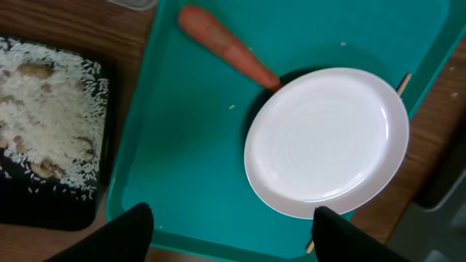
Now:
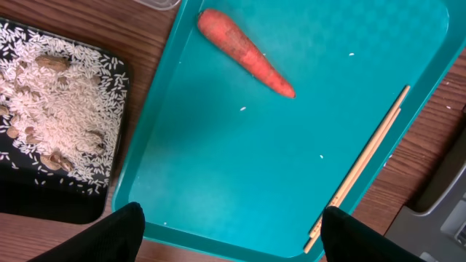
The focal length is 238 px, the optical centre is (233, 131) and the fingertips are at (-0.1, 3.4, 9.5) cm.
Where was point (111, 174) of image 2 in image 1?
[99, 180]
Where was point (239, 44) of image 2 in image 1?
[222, 40]
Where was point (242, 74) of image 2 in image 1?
[227, 70]
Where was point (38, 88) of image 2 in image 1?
[21, 97]
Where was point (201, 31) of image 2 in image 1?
[182, 29]
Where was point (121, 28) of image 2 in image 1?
[102, 32]
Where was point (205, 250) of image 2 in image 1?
[204, 253]
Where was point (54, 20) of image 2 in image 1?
[35, 27]
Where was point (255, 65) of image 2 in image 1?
[240, 61]
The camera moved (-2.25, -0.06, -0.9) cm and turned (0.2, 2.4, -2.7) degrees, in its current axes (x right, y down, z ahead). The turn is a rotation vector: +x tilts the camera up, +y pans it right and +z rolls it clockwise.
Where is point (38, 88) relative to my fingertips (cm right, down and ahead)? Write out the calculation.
Same point in image 1: (21, 97)
Lens distortion: small
Without the rotation = (21, 97) rotated by (-0.2, -2.4, 2.7) degrees = (4, 86)
Disparity in x = 4 − 38 = -34 px
Pixels from centre = 4 − 233 = -229 px
Depth = (focal length × move right − pixels from centre × move ahead) ÷ disparity = (238 × (-2.25) − (-229) × (-0.9)) ÷ (-34) = (-535.5 − 206.1) ÷ (-34) = -741.6 ÷ (-34) = 21.8 cm
Right of the camera ≈ -18.2 cm
Down from the camera ≈ -4.0 cm
From the fingertips = (right, down, depth) − fingertips = (-18.2, -4.0, 21.8) − (-0.1, 3.4, 9.5) = (-18.1, -7.4, 12.3) cm
Would the fingertips close on that exact spot? no
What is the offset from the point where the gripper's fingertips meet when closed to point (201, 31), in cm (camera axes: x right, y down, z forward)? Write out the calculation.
Same point in image 1: (182, 29)
Lens distortion: small
Without the rotation = (182, 29) rotated by (-0.2, -2.4, 2.7) degrees = (176, 26)
Disparity in x = 176 − 201 = -25 px
Pixels from centre = 176 − 233 = -57 px
Depth = (focal length × move right − pixels from centre × move ahead) ÷ disparity = (238 × (-2.25) − (-57) × (-0.9)) ÷ (-25) = (-535.5 − 51.3) ÷ (-25) = -586.8 ÷ (-25) = 23.5 cm
Right of the camera = (x − centre x) × depth ÷ focal length = (201 − 233) × 23.5 ÷ 238 = -3.2 cm
Down from the camera = (y − centre y) × depth ÷ focal length = (31 − 131) × 23.5 ÷ 238 = -9.9 cm
From the fingertips = (right, down, depth) − fingertips = (-3.2, -9.9, 23.5) − (-0.1, 3.4, 9.5) = (-3.1, -13.3, 14.0) cm
Would the fingertips close on that exact spot? no
